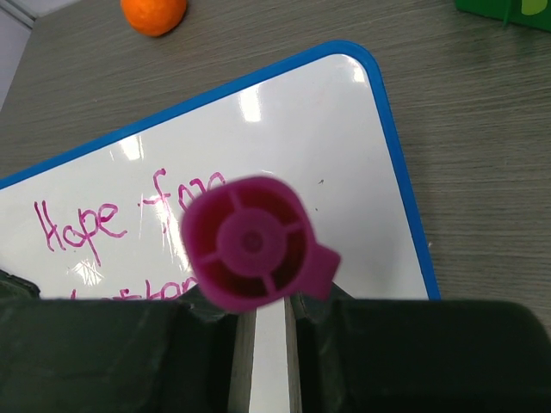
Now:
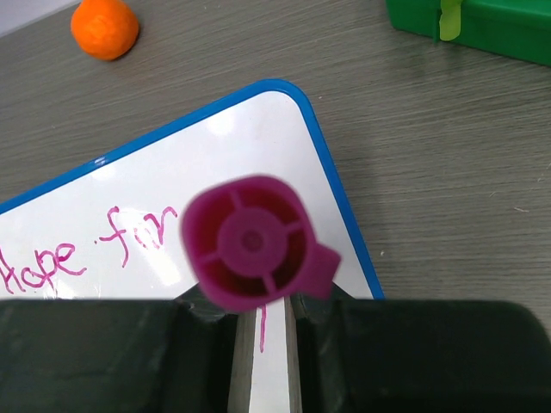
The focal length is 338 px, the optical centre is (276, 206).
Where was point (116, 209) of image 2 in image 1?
[163, 171]
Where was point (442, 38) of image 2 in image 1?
[521, 14]
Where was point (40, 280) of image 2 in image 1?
[81, 239]
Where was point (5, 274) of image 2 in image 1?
[48, 231]
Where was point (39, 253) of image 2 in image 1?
[82, 212]
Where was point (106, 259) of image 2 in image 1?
[147, 223]
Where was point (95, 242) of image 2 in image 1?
[139, 204]
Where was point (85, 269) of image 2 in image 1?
[126, 232]
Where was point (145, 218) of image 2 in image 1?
[191, 183]
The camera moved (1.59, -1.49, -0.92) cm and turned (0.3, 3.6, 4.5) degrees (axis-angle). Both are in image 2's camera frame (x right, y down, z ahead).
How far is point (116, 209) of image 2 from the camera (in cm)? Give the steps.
Same point in image 1: (163, 171)
Lens distortion: small
With the camera's turn undone = (163, 171) rotated by (-0.3, -3.6, -4.5) degrees = (137, 182)
Shift in y = 182 - 209 = -27 px
Pixels from centre = 182 - 206 = -24 px
Depth = (focal length * move down - pixels from centre * move ahead) / shift = (338 * (-1.49) - (-24) * (-0.92)) / (-27) = (-503.62 - 22.08) / (-27) = -525.7 / (-27) = 19.5 cm
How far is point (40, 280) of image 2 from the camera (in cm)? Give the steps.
Same point in image 1: (81, 239)
Lens distortion: small
With the camera's turn undone = (81, 239) rotated by (-0.3, -3.6, -4.5) degrees = (55, 259)
Shift in y = 259 - 280 = -21 px
Pixels from centre = 259 - 206 = 53 px
Depth = (focal length * move down - pixels from centre * move ahead) / shift = (338 * (-1.49) - 53 * (-0.92)) / (-21) = (-503.62 - (-48.76)) / (-21) = -454.86 / (-21) = 21.7 cm
